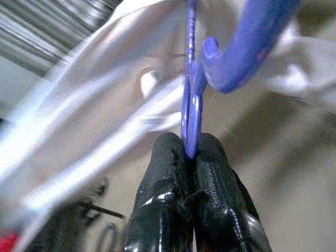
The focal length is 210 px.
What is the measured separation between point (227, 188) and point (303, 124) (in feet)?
3.232

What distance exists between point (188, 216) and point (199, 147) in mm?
25

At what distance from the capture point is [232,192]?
5.9 centimetres

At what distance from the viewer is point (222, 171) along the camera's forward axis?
0.065m

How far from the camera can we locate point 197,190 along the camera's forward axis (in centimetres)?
6.4

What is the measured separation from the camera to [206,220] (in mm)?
58

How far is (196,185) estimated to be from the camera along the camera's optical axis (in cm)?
6.6

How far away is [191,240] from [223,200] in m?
0.015

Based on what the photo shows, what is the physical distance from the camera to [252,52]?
0.043 meters

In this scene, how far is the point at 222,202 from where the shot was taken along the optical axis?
0.057m

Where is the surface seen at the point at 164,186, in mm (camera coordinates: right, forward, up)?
(-1, 59, -17)

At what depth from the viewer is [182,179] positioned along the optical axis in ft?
0.208

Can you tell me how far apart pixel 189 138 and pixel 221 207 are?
25 millimetres

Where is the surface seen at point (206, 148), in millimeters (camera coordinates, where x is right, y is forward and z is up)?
(14, 74, -8)

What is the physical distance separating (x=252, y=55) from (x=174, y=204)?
41 mm

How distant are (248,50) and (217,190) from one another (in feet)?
0.123

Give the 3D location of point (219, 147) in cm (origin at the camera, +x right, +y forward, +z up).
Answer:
(1.9, 7.8, -0.8)

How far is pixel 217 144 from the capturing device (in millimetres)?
79
